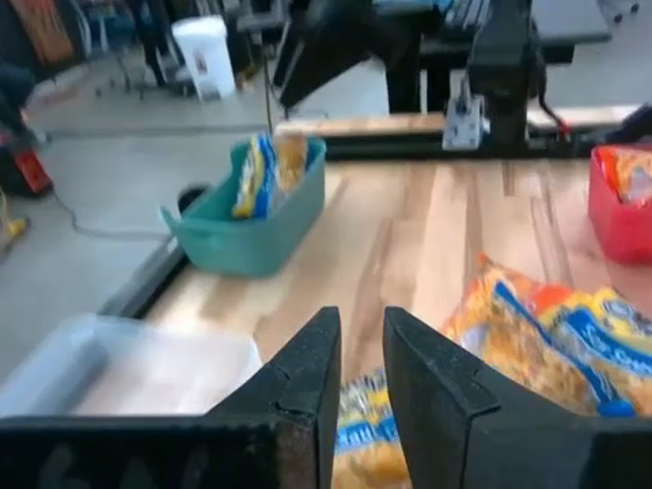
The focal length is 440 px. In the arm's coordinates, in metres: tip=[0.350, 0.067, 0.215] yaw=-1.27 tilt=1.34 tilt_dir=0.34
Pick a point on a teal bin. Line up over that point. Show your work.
Teal bin: pixel (231, 246)
Spot straight below the gripper: below the image
Gap right in the image ≈ -0.130 m
Gap up in the image ≈ 0.299 m
Image right, in the arm's axes = (cos(yaw), sin(yaw)) = (cos(-1.27), sin(-1.27)) = (0.296, -0.955)
Image up, in the arm's axes = (-sin(yaw), cos(yaw)) = (0.955, 0.296)
Move = gap right * image right + gap up * image up = -0.130 * (0.296, -0.955) + 0.299 * (0.955, 0.296) = (0.247, 0.213) m
Goal = tip + move = (0.350, 0.067) + (0.247, 0.213) = (0.597, 0.280) m
Length of the move = sqrt(0.247^2 + 0.213^2) = 0.326 m
Already lined up (within 0.02 m)? 0.326 >= 0.02, so no
